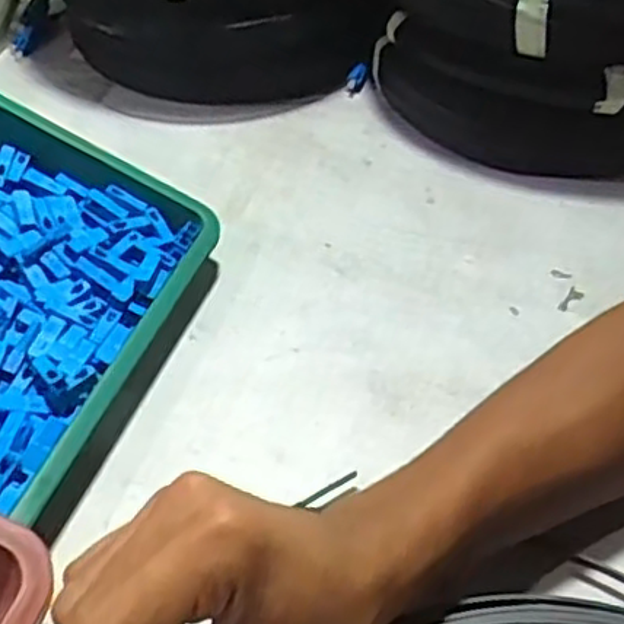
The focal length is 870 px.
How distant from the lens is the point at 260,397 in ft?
1.507

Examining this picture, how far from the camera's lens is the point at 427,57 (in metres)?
0.597

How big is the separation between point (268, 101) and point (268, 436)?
337mm

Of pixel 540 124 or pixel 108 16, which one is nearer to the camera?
pixel 540 124

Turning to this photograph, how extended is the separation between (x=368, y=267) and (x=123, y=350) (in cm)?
16.0

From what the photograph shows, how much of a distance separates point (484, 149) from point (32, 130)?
11.60 inches

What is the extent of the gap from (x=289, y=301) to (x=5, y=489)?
0.188 meters

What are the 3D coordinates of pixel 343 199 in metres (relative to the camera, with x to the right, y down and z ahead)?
(0.021, -0.076, 0.582)

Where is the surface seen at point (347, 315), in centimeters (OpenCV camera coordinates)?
(2.1, 0.2, 50.0)

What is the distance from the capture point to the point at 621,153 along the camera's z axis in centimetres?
57.2

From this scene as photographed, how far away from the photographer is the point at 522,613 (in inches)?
13.00

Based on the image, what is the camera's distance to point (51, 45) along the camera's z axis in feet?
2.399

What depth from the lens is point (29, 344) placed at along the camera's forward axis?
17.26 inches

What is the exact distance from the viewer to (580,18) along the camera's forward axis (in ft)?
1.661

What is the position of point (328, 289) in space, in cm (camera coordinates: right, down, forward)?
(1.0, -1.3, 51.5)

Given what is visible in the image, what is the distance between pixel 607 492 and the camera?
0.370 metres

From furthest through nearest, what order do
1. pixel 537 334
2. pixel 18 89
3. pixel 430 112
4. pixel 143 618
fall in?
pixel 18 89
pixel 430 112
pixel 537 334
pixel 143 618

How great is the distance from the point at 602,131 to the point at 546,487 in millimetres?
297

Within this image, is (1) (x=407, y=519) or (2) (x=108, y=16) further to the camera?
(2) (x=108, y=16)

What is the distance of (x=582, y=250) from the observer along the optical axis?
1.751 feet

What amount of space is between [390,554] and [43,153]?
0.328 meters

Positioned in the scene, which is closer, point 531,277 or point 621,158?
point 531,277

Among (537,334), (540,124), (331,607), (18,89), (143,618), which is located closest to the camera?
(143,618)
